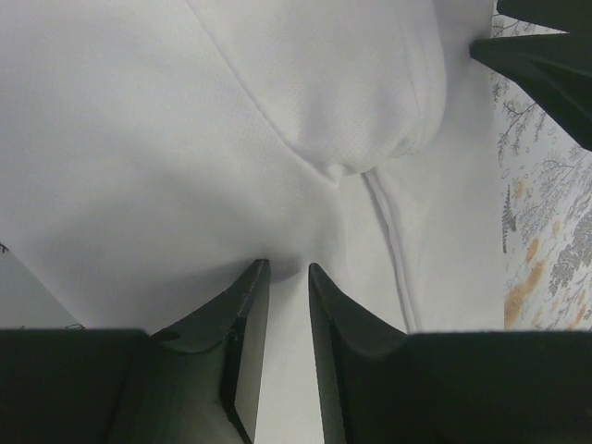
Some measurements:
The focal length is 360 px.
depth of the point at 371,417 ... 5 centimeters.
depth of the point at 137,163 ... 11 centimeters.
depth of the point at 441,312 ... 25 centimeters.
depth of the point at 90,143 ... 10 centimeters.
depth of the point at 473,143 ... 22 centimeters.
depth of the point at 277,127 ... 13 centimeters.
